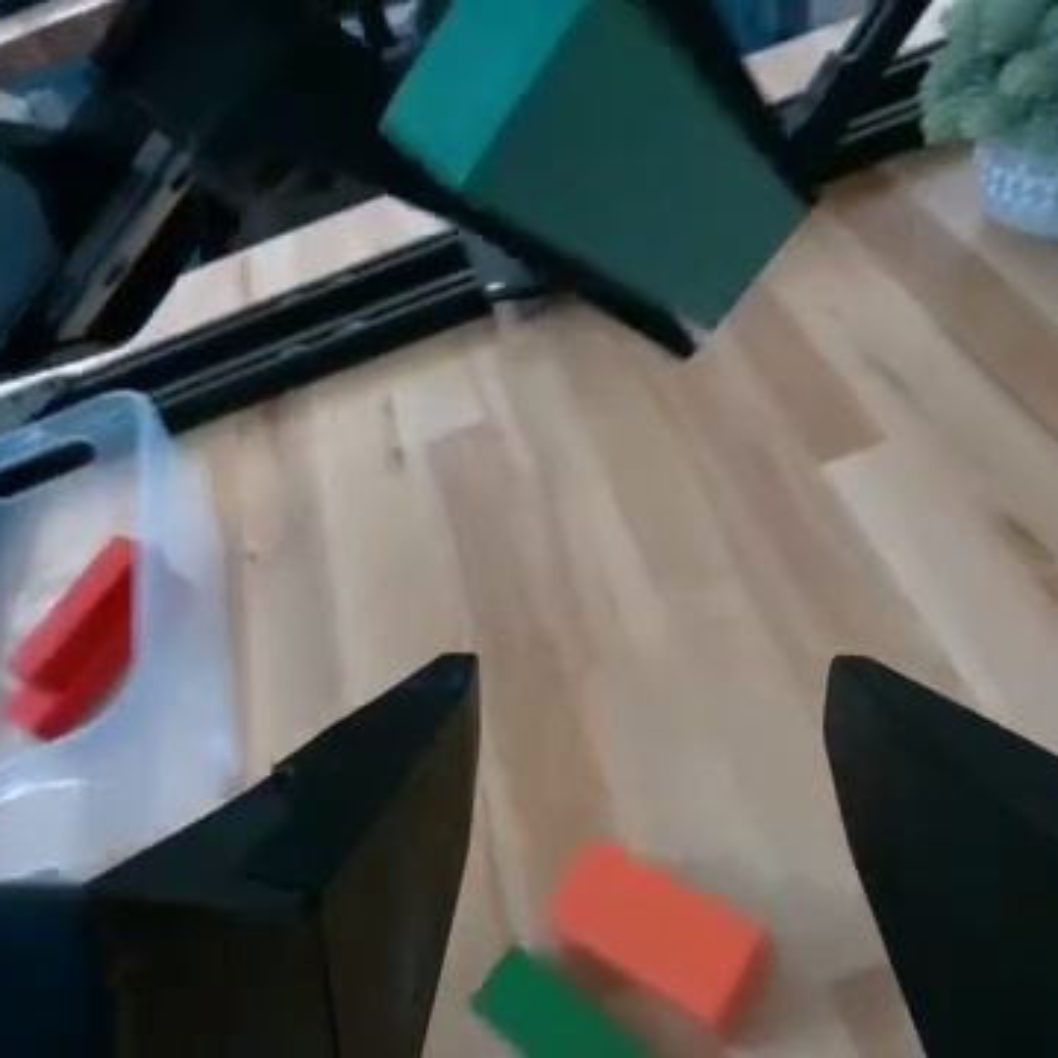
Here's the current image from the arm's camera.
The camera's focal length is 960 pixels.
Prompt: Tell me the width of the red block at pixel <630, 921> in the real world. Measure in m.
Response: 0.029

Prompt: How long is the red block at pixel <630, 921>, measured along its longest visible side? Measure in m.
Response: 0.064

Prompt: how far is the red block at pixel <630, 921> from the green block at pixel <527, 1000> in real life
Measure in m.
Response: 0.042

Prompt: Camera-to-red block at pixel <630, 921> range? Measure in m.
Response: 0.280

